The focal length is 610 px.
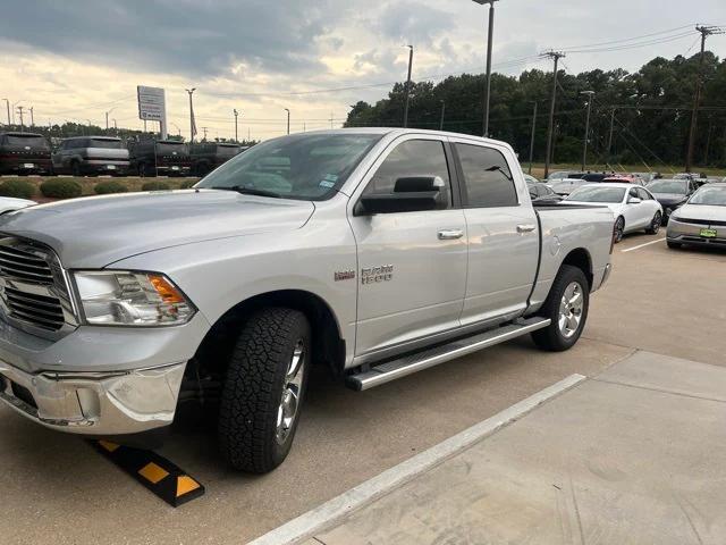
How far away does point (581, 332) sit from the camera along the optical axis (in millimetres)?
6148

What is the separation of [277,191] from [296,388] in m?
1.23

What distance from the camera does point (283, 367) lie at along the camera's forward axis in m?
3.02

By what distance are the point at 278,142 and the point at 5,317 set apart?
7.14 feet

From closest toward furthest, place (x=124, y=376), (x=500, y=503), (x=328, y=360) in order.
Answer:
1. (x=124, y=376)
2. (x=500, y=503)
3. (x=328, y=360)

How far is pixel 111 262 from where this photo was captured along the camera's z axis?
262cm

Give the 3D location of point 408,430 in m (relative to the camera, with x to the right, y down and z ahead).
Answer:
(0.30, 1.02, 3.91)

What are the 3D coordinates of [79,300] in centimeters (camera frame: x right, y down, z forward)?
(-122, 12, 262)

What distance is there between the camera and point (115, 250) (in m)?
2.65

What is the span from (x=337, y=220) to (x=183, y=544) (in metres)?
1.77

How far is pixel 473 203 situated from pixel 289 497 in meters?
2.48

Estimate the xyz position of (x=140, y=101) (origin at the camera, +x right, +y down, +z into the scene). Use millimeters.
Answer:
(-17686, -13545, 48188)

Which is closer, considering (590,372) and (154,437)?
(154,437)

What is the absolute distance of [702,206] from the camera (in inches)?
553

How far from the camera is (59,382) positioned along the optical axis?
2.57 meters

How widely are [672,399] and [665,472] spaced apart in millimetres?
1346

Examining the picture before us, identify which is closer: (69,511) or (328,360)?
(69,511)

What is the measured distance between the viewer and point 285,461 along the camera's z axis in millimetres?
3426

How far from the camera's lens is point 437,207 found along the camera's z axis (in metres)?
3.98

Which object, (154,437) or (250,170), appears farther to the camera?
(250,170)

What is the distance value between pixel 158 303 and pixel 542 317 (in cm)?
385

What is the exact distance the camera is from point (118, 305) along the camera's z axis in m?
2.63

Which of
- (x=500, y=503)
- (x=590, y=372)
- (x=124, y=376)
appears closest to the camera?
(x=124, y=376)
